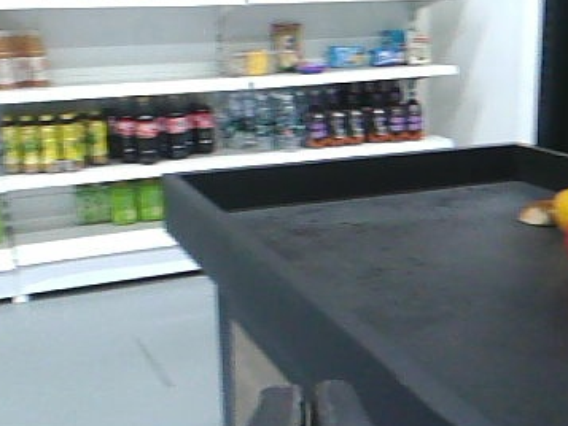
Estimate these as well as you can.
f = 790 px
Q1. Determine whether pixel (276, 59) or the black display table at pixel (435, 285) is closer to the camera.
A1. The black display table at pixel (435, 285)

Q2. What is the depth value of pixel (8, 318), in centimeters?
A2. ~269.0 cm

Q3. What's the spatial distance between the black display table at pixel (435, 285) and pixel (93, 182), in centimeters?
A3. ~211.1 cm

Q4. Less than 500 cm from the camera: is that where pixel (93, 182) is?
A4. Yep

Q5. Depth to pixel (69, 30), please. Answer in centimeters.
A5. ~305.2 cm

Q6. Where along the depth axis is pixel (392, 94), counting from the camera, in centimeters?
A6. ~340.0 cm

